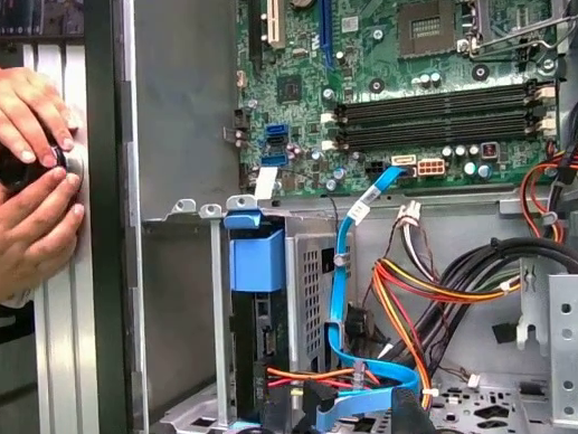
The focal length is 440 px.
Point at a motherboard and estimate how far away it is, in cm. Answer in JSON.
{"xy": [362, 76], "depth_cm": 34.5}
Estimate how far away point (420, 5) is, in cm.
32.7
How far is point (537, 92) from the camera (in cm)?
29.0
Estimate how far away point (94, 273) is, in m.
0.23
